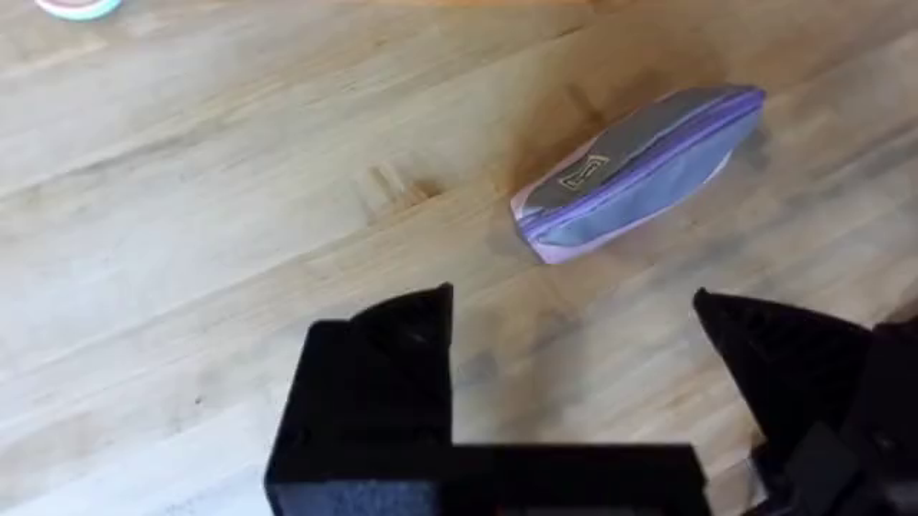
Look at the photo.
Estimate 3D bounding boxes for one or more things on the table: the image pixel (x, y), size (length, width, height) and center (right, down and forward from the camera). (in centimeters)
1. gray purple pencil case: [654, 158]; [19.3, 7.6, 8.9]; [14.0, -6.9, 42.4] cm

